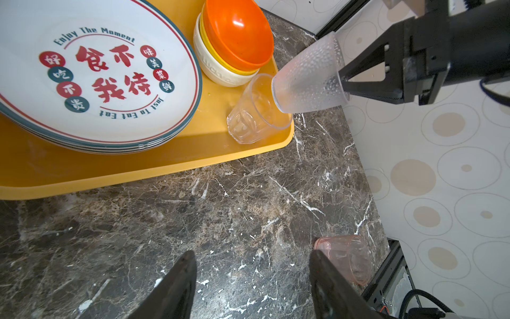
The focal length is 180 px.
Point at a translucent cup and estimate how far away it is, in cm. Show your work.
Position in the image: (255, 120)
Endpoints: (244, 91), (266, 137)
Size in pixels = √((266 - 244)² + (137 - 91)²) = 51 px
True size ≈ 7.2 cm
Distance from the camera = focal length × true size / size in pixels = 180 × 7.2 / 51 = 25.4 cm
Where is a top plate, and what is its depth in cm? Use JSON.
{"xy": [101, 79], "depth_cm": 20.2}
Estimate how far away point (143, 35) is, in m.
0.239
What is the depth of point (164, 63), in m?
0.246
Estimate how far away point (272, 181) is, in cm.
34.6
